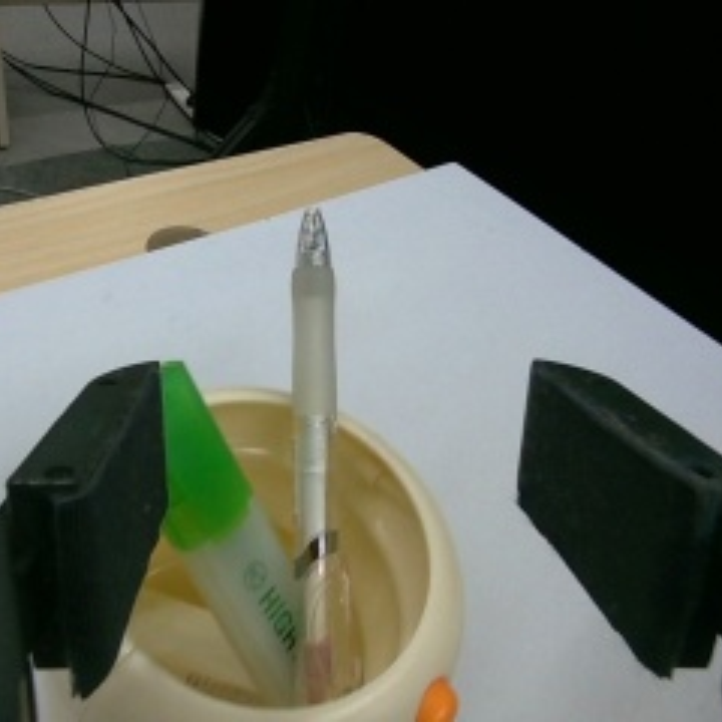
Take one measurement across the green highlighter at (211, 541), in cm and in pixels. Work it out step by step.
Real size ≈ 2.4 cm
Edges: (182, 558), (264, 512)
Size in pixels = √((264 - 182)² + (558 - 512)²) = 94 px
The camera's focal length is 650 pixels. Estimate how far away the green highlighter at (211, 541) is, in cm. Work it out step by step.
Depth = focal length · real size / size in pixels = 650 · 2.4 / 94 = 16.6 cm
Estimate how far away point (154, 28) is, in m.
1.660
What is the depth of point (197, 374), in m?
0.312
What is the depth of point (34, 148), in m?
1.665
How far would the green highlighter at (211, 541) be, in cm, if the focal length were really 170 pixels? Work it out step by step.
Depth = focal length · real size / size in pixels = 170 · 2.4 / 94 = 4.3 cm
